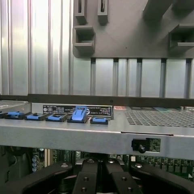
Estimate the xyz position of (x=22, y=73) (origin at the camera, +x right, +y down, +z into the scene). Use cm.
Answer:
(-14.3, -4.5, 29.8)

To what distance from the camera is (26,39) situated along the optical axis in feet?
0.96

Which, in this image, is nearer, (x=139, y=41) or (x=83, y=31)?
(x=83, y=31)

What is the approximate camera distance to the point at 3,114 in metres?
0.15

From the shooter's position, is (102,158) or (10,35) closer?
(102,158)

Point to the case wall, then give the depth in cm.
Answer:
[82,135], 11.8 cm

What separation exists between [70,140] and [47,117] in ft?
0.12

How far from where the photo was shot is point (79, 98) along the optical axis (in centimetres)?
27.3

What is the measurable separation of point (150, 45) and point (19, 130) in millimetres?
240

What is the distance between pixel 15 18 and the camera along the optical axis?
293mm

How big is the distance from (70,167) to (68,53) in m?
0.23

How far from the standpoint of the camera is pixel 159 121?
0.16 meters

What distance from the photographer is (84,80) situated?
0.948ft

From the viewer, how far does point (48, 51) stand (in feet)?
0.96

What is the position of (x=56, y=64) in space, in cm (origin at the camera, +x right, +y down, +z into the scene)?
(-7.5, -6.1, 29.2)

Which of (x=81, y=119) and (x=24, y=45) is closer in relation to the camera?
(x=81, y=119)

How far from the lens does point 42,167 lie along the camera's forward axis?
0.28 metres

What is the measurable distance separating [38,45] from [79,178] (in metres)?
0.27
